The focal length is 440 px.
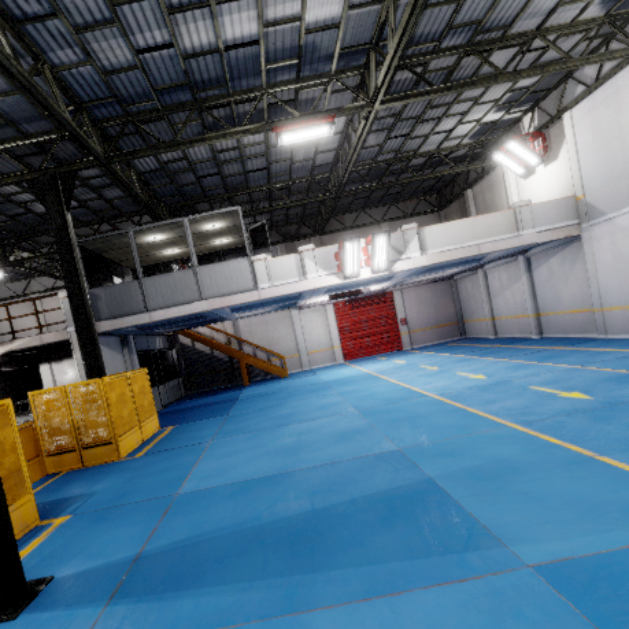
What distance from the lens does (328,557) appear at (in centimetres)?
435

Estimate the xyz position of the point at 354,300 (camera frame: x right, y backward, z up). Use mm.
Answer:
(2376, -27995, 714)

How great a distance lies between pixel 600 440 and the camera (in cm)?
642

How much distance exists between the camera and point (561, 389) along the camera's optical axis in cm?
991

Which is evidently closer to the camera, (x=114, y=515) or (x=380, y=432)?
(x=114, y=515)

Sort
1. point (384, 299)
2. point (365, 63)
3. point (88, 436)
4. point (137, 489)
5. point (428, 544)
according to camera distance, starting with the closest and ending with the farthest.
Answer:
point (428, 544), point (137, 489), point (88, 436), point (365, 63), point (384, 299)

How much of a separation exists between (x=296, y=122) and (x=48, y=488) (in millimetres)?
11260

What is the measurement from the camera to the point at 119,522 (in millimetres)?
6328

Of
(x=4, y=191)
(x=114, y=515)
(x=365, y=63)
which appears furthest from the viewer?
(x=4, y=191)

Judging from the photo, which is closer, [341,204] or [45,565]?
[45,565]

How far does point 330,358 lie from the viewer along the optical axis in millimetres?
27744

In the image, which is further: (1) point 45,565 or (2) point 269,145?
(2) point 269,145

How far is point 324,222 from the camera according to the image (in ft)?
81.5

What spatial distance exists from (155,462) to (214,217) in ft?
31.0

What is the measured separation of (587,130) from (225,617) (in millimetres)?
18057

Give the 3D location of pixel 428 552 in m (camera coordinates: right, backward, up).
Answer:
(1.10, -4.14, -2.34)

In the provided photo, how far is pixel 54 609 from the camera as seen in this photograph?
4.12m

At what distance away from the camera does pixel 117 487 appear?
8373mm

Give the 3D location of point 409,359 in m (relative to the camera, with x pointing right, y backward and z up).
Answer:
(4.58, -21.97, -2.34)

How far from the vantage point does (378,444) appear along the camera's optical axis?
8146 mm

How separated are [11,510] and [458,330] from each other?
26.2 meters

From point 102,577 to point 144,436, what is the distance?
9116 mm

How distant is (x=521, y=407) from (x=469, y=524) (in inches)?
200
